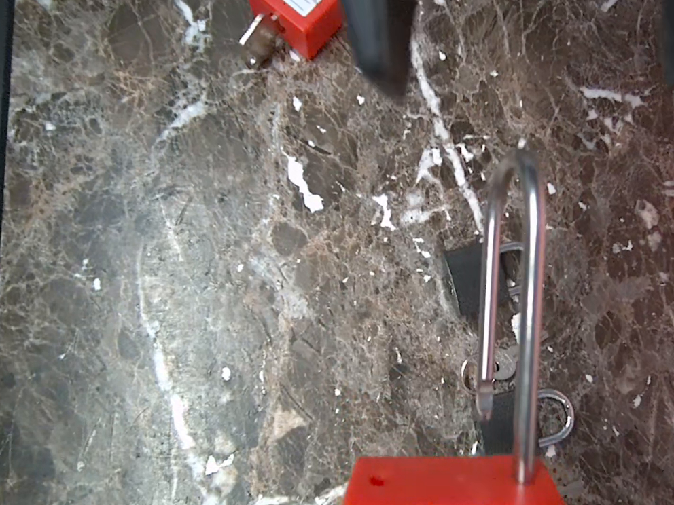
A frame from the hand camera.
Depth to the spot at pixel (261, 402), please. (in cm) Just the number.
23
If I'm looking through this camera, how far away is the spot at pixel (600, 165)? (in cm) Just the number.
25
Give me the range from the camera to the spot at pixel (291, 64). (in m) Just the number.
0.27
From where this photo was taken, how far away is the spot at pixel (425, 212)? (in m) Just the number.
0.25
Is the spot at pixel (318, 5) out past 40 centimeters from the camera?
No.
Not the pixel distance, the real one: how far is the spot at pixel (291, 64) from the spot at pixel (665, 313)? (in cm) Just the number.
24
